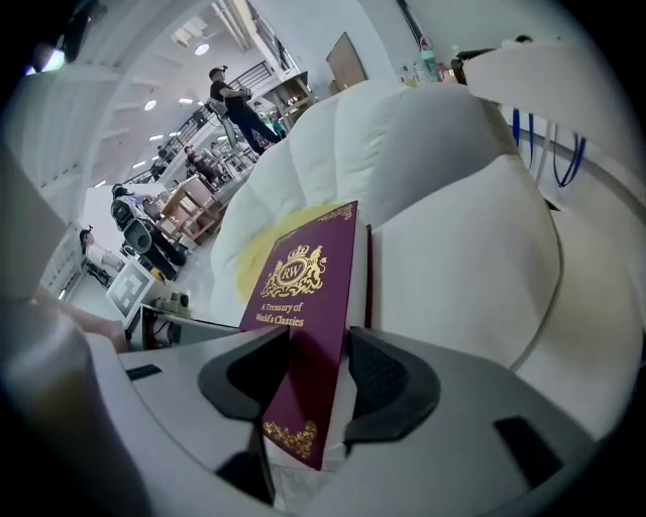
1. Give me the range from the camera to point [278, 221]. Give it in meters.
0.569 m
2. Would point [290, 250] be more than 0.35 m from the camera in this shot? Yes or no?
No
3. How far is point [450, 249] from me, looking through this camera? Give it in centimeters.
11.5 cm
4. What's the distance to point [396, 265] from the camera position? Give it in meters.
0.157 m
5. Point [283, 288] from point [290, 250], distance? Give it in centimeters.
3.9 cm
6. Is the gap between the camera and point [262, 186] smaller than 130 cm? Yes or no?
Yes
